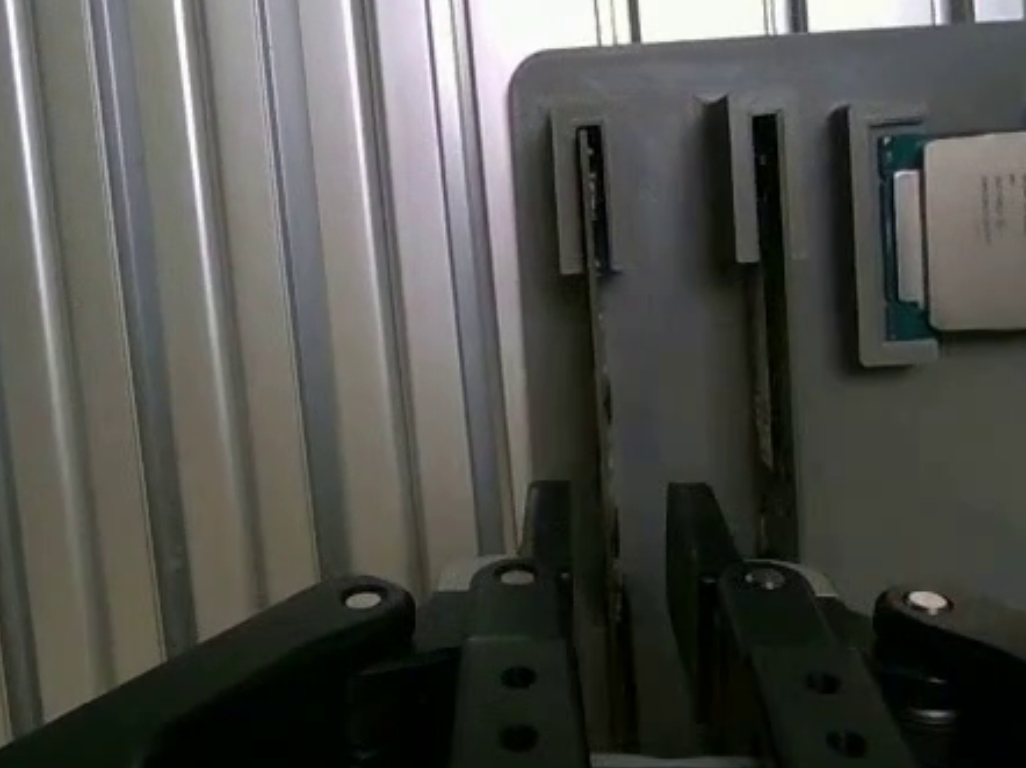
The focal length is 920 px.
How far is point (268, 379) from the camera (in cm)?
21.8
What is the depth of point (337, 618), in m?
0.097
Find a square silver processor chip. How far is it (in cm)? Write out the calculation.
Pixel: (1008, 198)
Edge pixels: (1008, 132), (1015, 327)
Size in the image = √((1015 - 1008)² + (327 - 132)²) = 195 px
Physical size ≈ 4.2 cm
Distance from the camera = focal length × physical size / size in the image = 920 × 4.2 / 195 = 19.8 cm
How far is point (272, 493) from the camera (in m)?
0.219
